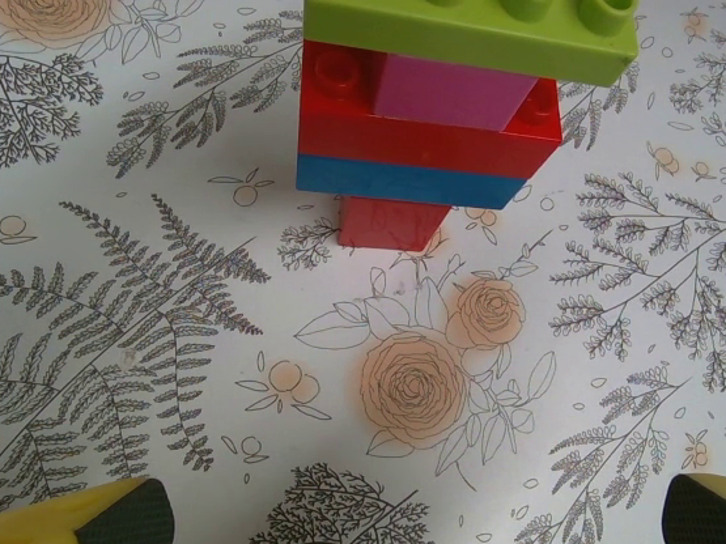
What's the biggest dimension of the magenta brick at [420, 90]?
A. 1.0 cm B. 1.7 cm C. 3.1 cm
C. 3.1 cm
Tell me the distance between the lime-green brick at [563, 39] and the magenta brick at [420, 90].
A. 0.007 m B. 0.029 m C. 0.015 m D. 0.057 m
B. 0.029 m
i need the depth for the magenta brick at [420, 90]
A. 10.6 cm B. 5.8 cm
A. 10.6 cm
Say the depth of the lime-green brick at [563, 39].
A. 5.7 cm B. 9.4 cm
B. 9.4 cm
